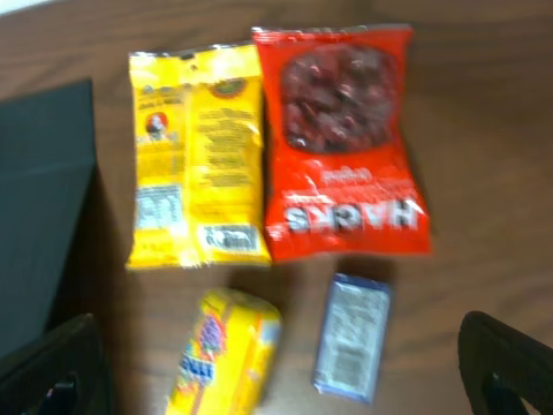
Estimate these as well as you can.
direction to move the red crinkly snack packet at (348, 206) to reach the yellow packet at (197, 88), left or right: left
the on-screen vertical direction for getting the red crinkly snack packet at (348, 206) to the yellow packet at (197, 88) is up
